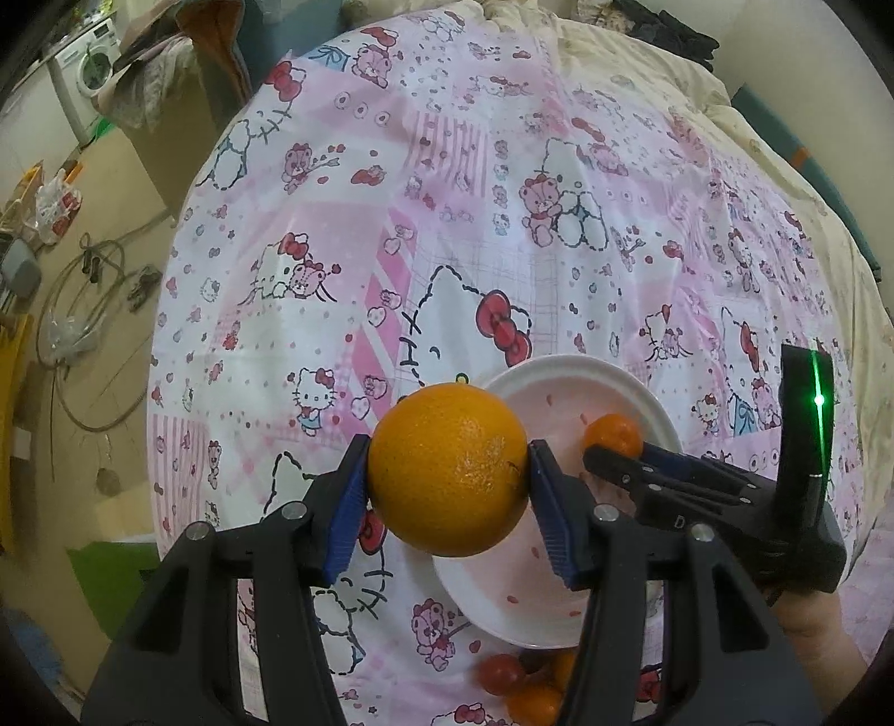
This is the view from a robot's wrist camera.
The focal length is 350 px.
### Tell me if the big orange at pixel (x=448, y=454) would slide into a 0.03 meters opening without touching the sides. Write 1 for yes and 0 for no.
0

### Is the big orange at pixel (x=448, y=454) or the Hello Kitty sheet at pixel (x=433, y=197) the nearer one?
the big orange

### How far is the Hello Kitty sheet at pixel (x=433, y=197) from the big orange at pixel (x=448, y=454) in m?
0.225 meters

